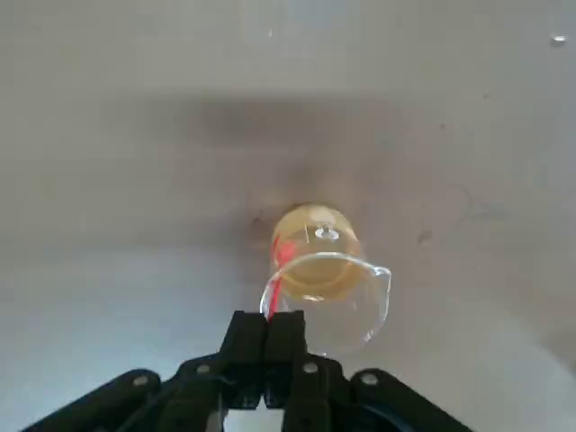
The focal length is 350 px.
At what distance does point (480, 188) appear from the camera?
29.4cm

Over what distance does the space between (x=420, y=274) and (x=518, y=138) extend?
0.14 metres

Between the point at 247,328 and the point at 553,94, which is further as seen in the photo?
the point at 553,94

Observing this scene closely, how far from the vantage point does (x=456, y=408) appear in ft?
1.39

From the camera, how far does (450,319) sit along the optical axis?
0.36 meters

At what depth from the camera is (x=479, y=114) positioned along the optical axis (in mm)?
266

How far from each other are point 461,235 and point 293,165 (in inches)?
6.57

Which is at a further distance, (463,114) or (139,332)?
(139,332)

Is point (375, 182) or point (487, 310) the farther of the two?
point (487, 310)

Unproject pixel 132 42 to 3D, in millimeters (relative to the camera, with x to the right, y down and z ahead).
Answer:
(-104, -116, 226)

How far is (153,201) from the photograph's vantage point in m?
0.28

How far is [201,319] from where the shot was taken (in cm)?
33.1

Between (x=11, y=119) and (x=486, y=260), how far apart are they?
40.5 centimetres

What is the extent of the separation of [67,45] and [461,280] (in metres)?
0.37

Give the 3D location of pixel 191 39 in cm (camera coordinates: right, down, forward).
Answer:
(-6.6, -11.9, 22.8)

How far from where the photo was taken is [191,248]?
0.30m

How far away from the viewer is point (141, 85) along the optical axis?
0.780ft
